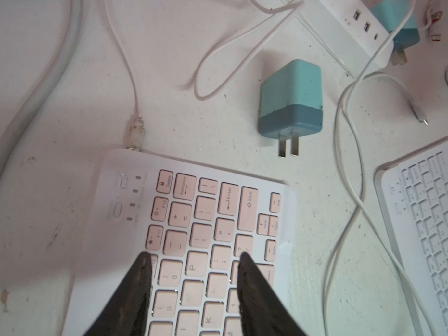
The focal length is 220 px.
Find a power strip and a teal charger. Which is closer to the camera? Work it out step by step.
Power strip: at (337, 17), depth ≈ 18.9 cm
Teal charger: at (291, 96), depth ≈ 14.7 cm
Compare the depths: 14.7 < 18.9
Answer: teal charger
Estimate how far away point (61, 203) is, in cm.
13.0
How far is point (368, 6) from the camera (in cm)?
24.3
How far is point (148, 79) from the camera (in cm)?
15.5
